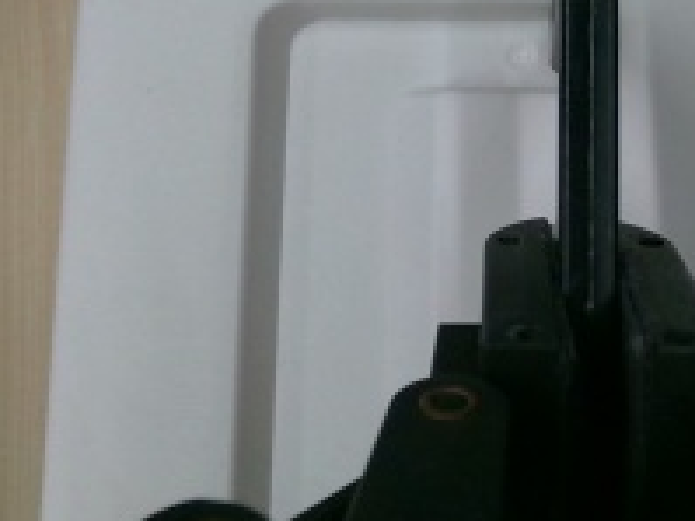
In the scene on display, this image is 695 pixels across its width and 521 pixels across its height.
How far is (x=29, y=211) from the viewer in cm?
34.1

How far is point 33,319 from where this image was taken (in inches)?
13.29

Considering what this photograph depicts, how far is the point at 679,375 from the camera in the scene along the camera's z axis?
0.068m

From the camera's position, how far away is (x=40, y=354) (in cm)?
33.5

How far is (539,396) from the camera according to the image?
2.83 inches

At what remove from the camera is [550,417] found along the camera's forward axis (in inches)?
2.82

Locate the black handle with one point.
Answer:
(588,68)
